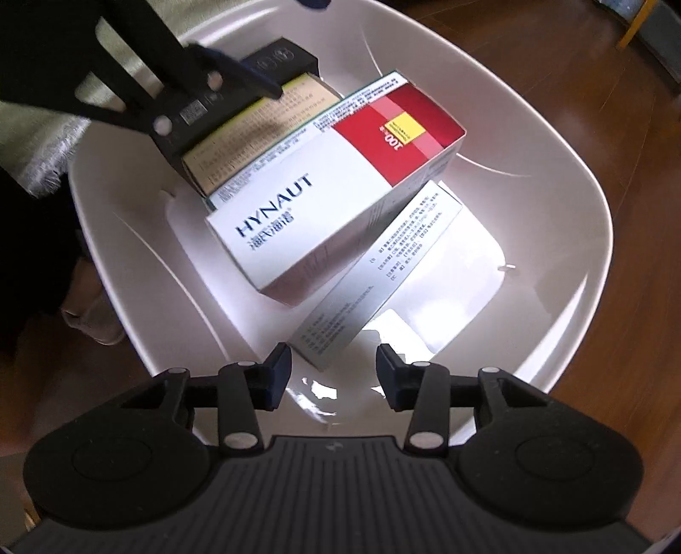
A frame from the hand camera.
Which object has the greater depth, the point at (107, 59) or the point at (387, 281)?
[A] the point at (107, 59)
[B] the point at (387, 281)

B

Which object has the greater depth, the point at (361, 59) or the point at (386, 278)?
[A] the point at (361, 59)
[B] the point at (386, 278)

A

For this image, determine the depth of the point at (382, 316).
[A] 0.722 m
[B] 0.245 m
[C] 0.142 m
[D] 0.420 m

B

